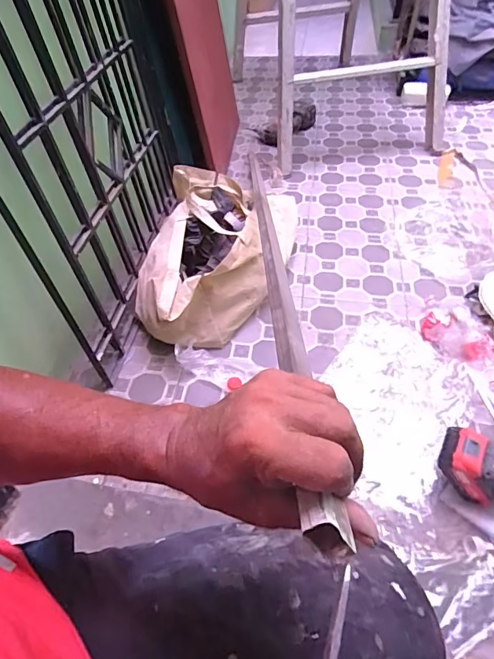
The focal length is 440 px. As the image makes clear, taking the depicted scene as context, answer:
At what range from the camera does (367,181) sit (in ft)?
4.765

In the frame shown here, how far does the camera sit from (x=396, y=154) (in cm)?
154.6

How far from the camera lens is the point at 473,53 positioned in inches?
63.69

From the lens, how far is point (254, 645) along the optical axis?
0.382 metres

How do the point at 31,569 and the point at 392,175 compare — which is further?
the point at 392,175

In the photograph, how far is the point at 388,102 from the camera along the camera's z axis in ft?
5.923

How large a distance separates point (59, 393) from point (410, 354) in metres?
0.831

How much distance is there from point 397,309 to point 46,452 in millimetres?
930

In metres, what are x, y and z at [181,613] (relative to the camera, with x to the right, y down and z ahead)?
(-0.055, 0.231, 0.388)

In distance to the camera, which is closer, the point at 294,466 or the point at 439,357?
the point at 294,466

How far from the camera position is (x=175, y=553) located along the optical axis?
43.1 cm

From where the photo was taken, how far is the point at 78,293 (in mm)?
934

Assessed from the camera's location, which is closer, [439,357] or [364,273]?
[439,357]

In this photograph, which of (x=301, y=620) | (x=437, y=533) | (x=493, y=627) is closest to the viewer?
(x=301, y=620)

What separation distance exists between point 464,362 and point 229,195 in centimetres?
72.7

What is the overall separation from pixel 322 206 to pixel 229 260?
0.549 meters

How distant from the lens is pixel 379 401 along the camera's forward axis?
3.064 feet

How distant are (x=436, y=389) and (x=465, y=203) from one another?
2.157ft

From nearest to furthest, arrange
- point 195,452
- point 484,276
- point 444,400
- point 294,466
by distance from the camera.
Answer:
point 294,466
point 195,452
point 444,400
point 484,276

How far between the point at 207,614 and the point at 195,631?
0.048 ft

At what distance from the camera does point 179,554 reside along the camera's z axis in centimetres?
42.6

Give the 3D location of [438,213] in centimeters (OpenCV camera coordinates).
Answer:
(55.6, -34.4, 128.9)

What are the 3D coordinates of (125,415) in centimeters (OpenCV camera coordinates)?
(-9.1, 6.3, 33.4)
